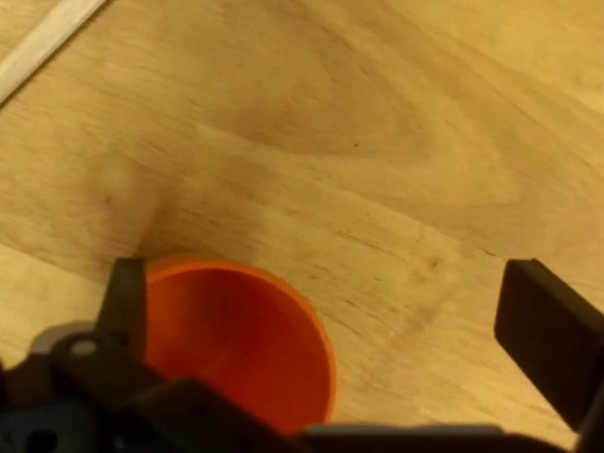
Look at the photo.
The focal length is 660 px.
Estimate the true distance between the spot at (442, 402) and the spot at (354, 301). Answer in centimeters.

Roughly 6.3 cm in a straight line.

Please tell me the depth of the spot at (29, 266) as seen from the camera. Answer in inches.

I'd estimate 9.9 in.

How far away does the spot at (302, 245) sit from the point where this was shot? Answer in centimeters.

Somewhere near 28.2 cm.

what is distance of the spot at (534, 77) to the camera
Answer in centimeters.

Roughly 30.1 cm.

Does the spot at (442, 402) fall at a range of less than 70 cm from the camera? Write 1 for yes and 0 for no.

1

